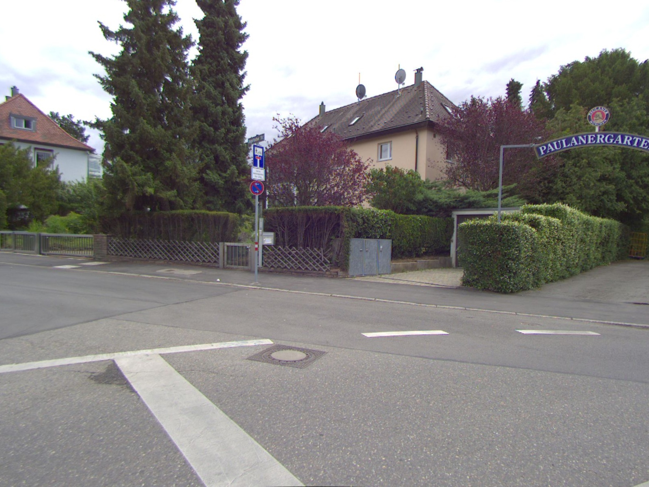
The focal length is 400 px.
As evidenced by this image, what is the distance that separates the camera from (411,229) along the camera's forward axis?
15863mm

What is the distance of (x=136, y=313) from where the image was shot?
7.12m

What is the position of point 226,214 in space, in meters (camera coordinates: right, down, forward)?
(-3.63, -1.03, 14.72)

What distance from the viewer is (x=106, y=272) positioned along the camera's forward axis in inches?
513

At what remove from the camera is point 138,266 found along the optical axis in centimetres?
1429

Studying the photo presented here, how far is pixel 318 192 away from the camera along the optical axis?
1877 cm

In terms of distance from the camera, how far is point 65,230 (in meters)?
22.0

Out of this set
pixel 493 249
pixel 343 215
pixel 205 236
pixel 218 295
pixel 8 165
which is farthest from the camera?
pixel 8 165

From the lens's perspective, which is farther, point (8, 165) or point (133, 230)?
point (8, 165)

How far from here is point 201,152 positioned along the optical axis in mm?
17013

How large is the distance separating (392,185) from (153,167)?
971 centimetres

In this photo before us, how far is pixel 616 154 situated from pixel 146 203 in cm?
2452

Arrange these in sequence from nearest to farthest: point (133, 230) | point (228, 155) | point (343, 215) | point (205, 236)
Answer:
point (343, 215), point (205, 236), point (133, 230), point (228, 155)

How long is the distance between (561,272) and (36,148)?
36591 mm

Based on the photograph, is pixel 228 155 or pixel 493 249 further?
pixel 228 155

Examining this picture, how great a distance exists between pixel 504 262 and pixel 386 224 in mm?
4629

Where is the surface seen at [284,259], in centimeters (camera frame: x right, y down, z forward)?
(-138, 51, 1369)

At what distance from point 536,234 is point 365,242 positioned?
17.9 ft

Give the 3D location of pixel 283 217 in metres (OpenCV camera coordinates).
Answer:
(-1.47, -0.87, 14.17)

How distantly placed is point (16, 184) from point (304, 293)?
21519 millimetres

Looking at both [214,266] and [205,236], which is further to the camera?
[205,236]

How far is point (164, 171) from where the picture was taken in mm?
15864

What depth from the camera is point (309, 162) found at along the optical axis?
1808 centimetres
